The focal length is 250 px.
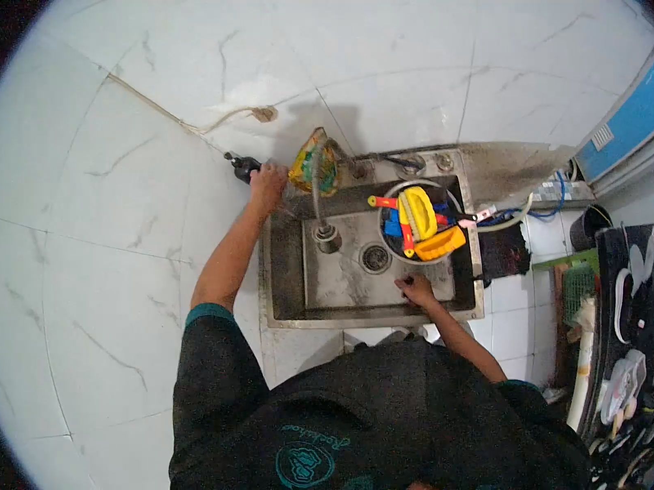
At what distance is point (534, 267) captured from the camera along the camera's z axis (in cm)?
102.7

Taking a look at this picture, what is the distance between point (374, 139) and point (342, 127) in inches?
3.95

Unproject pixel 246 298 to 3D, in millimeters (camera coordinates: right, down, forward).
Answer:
(-227, 148, 665)

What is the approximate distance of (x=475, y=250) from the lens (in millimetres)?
543

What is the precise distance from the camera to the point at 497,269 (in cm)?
110.7

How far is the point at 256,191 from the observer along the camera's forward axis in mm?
497

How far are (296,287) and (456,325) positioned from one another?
20.60 inches

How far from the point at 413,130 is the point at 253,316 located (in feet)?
2.17

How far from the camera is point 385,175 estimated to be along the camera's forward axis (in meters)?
0.64

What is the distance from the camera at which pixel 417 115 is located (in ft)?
1.61

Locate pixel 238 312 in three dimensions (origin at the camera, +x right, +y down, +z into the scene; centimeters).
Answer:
(-24.4, 18.1, 64.1)

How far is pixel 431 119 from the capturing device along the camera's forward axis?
49.8cm

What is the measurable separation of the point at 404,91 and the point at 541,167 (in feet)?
2.11

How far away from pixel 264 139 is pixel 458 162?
1.664ft

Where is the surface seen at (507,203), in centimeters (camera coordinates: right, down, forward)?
(88.6, -21.4, 99.8)

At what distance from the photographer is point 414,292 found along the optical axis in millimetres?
564

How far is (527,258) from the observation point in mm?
1049

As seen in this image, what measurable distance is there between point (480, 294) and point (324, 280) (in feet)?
1.79
